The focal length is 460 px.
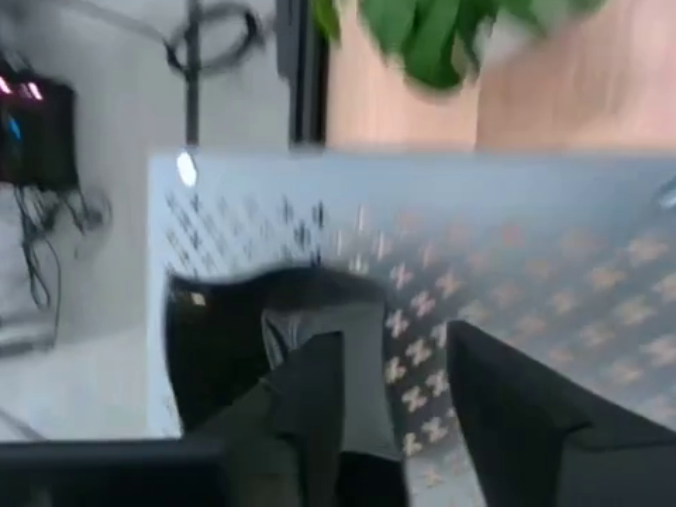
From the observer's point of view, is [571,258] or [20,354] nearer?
[571,258]

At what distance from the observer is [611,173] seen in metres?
0.111

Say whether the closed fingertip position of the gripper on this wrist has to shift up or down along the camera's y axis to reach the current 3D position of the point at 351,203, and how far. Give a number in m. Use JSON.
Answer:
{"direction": "up", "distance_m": 0.037}

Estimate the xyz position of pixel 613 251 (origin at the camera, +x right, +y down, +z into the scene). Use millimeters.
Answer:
(69, -1, 112)

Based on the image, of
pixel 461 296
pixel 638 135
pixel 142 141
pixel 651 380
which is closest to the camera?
pixel 651 380

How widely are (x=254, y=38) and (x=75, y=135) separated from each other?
1063mm

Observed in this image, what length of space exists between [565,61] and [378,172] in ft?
0.565

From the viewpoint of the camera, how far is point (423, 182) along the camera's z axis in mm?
138

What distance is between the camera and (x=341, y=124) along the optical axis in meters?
0.328

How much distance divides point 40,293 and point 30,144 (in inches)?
31.59

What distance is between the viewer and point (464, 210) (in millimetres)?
132

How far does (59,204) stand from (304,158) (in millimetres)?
2329

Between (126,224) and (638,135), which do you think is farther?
(126,224)

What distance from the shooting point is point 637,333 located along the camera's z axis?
0.110 metres

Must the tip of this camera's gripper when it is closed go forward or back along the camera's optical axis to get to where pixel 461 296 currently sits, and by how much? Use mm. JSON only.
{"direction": "forward", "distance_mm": 25}

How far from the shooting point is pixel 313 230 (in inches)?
6.35

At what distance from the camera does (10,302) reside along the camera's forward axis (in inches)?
95.49

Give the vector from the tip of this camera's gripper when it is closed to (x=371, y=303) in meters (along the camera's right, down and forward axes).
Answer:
(-0.002, -0.004, 0.040)

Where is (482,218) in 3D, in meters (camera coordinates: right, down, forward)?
(0.041, -0.010, 0.129)

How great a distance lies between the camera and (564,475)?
0.057 m

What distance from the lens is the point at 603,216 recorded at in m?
0.113

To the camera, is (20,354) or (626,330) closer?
(626,330)

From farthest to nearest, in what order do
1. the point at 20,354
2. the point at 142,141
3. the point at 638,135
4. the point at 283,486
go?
the point at 20,354 > the point at 142,141 > the point at 638,135 > the point at 283,486

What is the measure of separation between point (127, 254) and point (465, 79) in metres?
1.910

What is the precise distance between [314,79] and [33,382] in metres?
2.720

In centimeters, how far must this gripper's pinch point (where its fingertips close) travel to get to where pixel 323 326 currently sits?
4.1

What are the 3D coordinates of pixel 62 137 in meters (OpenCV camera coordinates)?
(-1.169, -0.493, 1.953)
